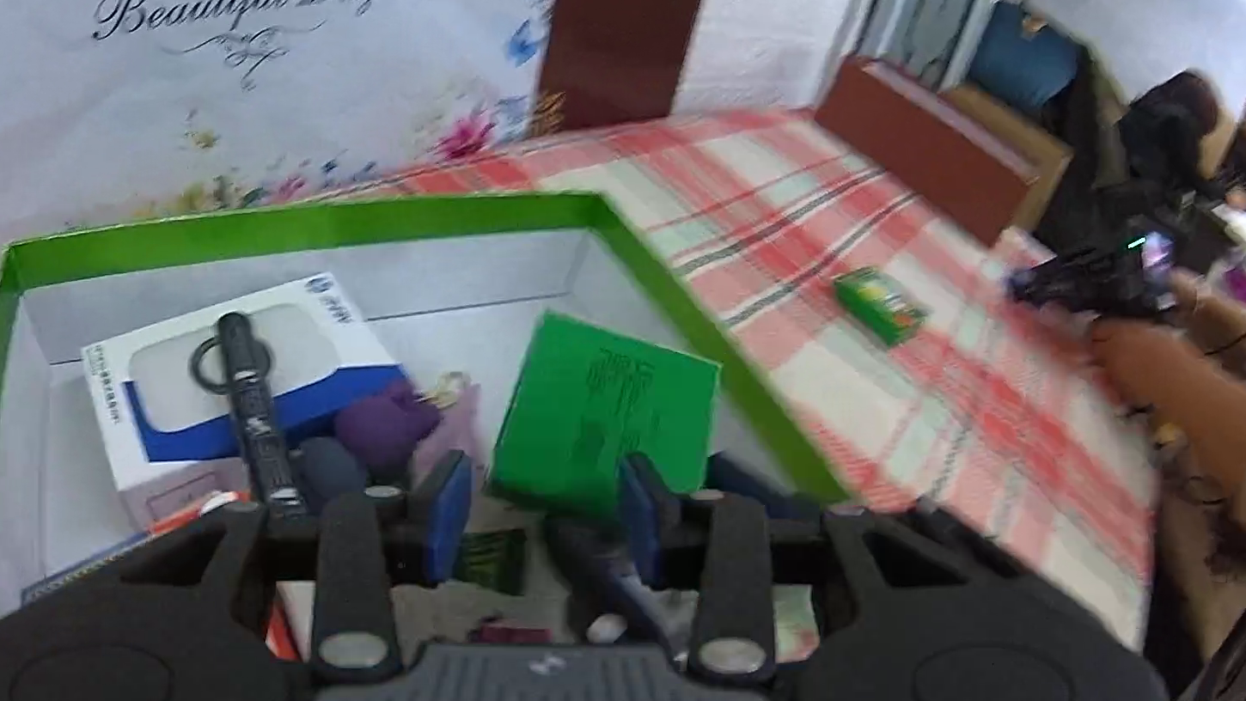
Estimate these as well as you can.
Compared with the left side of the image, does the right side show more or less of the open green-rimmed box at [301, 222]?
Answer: less
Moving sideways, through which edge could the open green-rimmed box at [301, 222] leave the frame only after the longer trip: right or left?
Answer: right
